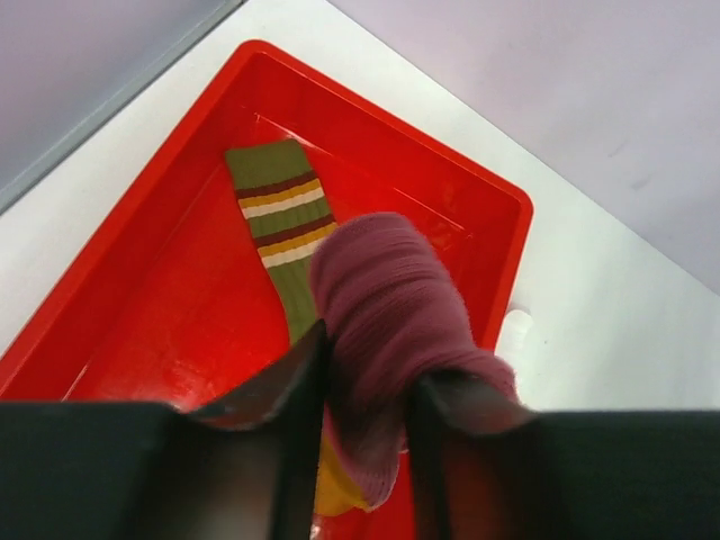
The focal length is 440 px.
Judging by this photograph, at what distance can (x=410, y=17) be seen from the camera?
0.47 m

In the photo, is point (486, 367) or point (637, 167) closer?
point (486, 367)

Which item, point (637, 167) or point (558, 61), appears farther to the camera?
point (637, 167)

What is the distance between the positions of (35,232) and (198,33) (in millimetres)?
264

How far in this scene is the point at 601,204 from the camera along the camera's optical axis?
1.758 ft

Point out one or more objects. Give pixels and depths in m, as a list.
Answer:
- red tray (146,327): 0.345 m
- olive striped sock (284,236): 0.392 m

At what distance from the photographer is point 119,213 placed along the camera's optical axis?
0.966ft

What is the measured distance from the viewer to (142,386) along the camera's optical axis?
33.2cm

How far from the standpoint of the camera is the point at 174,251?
366 mm

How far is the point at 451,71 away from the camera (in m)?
0.50

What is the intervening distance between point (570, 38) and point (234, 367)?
42.1 centimetres

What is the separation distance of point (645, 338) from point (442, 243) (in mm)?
267

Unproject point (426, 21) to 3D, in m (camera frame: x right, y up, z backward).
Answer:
(0.064, 0.265, -0.463)

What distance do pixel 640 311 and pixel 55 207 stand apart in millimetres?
601

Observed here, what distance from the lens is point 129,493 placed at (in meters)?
0.03

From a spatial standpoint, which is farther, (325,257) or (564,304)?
(564,304)

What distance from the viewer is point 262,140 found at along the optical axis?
0.42 m

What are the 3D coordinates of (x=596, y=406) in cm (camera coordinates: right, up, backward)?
(23.8, -13.9, -45.2)
